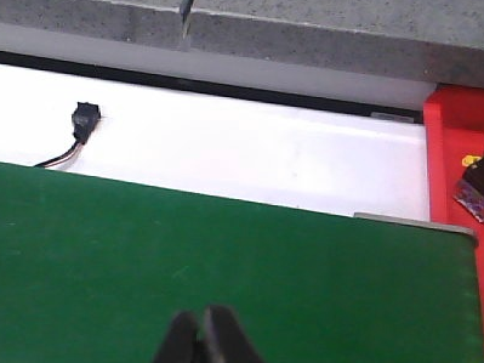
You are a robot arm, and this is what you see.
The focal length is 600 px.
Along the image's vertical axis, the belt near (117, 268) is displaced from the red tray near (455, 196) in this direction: down.
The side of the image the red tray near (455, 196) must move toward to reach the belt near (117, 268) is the left.
